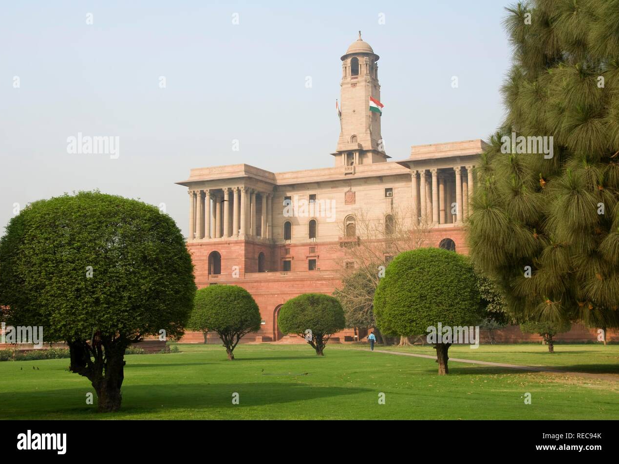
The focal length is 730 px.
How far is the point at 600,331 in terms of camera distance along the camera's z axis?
50944 millimetres

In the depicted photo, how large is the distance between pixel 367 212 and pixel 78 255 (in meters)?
66.1

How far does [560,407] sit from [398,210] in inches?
2455

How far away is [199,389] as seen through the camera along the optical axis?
2017 centimetres

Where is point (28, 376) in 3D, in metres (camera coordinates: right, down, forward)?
(-9.92, 5.08, 25.78)

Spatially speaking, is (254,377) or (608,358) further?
(608,358)

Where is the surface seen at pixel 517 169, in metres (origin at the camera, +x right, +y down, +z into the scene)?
(6.34, -1.90, 22.25)

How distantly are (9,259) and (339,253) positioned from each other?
210 ft

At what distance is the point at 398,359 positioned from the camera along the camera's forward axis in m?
35.2

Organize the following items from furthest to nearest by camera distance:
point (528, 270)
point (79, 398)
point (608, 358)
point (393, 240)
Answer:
point (393, 240), point (608, 358), point (528, 270), point (79, 398)

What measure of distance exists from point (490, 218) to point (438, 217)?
2072 inches

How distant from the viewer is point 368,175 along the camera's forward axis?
79.6m

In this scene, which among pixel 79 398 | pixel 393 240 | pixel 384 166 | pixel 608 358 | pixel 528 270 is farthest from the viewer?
pixel 384 166

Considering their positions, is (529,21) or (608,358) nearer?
(529,21)

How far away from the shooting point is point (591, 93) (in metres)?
19.9

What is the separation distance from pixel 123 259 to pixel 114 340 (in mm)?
1806

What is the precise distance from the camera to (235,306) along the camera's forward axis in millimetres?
38561

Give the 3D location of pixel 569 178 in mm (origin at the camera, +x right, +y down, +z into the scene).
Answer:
(6971, -1423, 19612)

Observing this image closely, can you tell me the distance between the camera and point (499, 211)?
21.7 m

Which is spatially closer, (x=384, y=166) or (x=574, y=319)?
(x=574, y=319)

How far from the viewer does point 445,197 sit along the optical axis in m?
75.4

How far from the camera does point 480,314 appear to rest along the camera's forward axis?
2638 cm

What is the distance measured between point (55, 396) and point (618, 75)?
1661 centimetres
